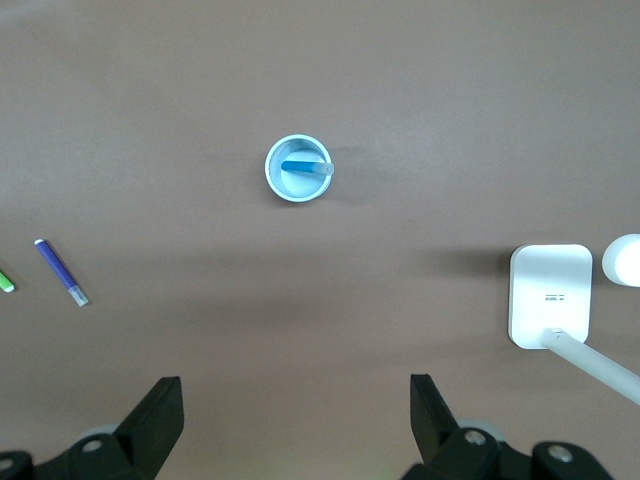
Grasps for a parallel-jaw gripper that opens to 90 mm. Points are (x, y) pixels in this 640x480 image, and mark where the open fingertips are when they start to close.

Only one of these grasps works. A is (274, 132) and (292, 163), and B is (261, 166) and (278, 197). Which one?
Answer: A

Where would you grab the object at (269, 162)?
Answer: [[266, 183], [303, 131]]

